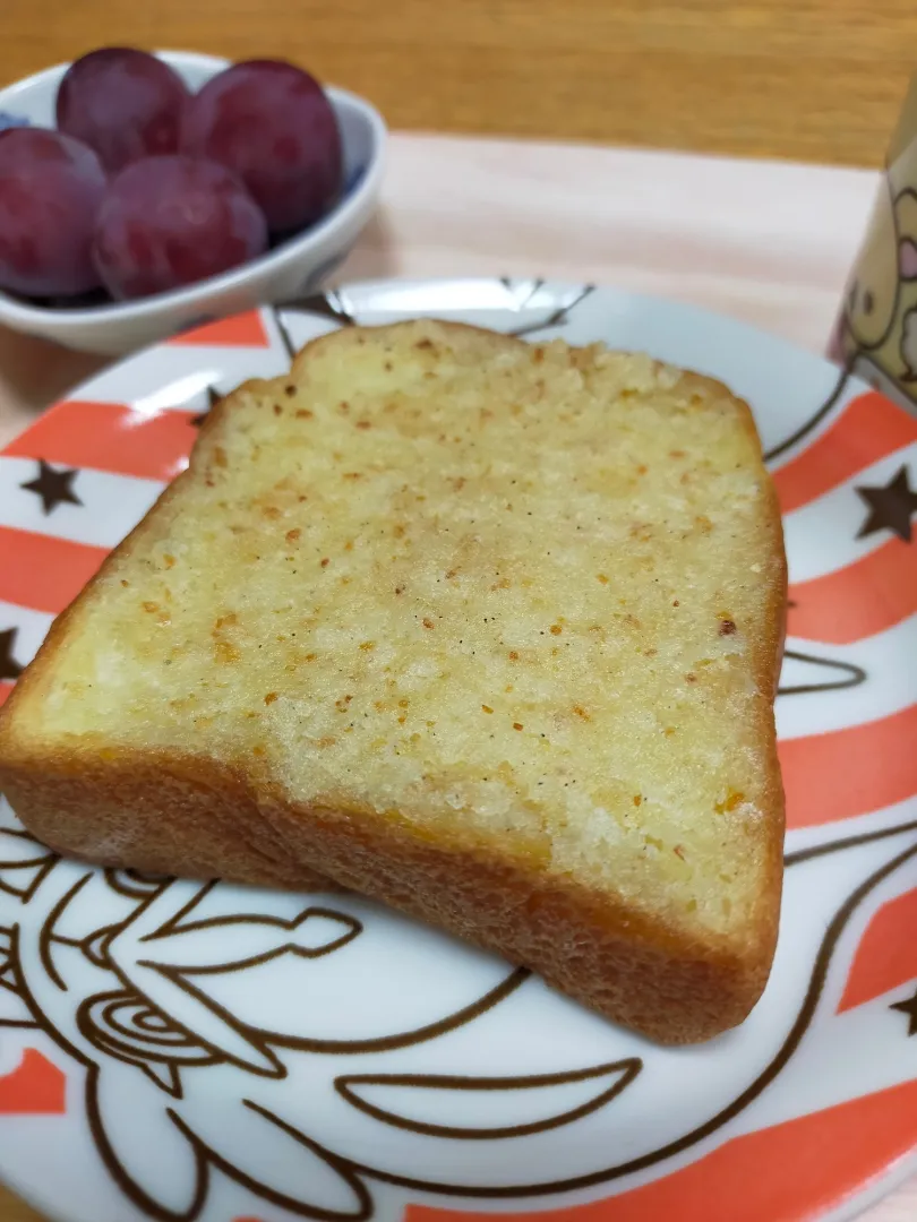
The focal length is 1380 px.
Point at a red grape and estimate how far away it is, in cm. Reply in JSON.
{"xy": [271, 138], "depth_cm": 26.0}
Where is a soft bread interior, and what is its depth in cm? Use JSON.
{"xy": [466, 616], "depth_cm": 20.9}
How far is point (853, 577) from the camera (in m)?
0.23
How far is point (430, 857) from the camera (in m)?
0.19
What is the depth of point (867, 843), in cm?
20.5
